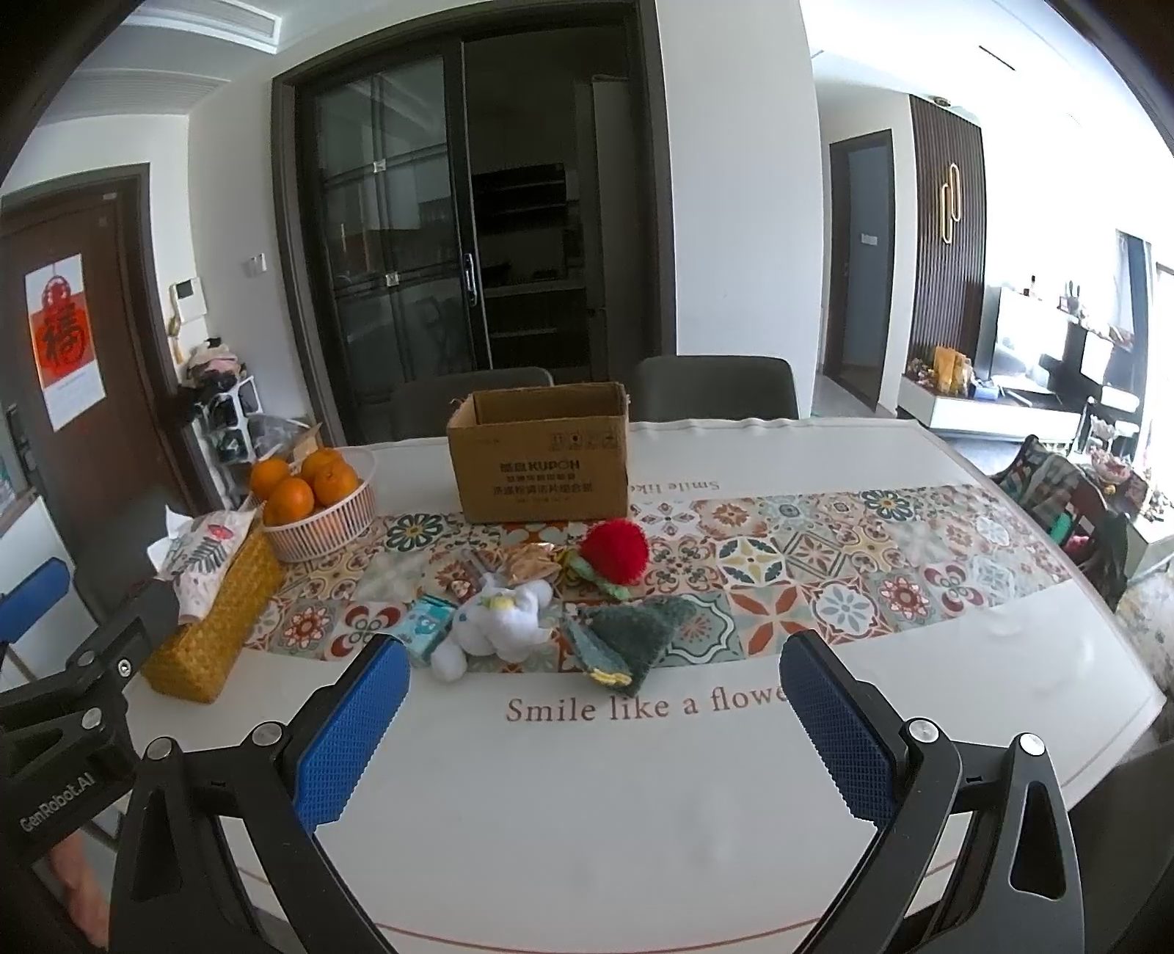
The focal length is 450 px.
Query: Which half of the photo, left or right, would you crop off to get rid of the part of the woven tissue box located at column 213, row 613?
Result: left
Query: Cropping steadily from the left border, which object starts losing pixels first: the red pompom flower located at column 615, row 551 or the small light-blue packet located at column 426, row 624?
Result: the small light-blue packet
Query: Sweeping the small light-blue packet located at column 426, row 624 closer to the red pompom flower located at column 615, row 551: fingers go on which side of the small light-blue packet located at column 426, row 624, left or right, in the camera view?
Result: left
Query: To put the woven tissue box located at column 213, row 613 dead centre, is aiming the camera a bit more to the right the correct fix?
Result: no
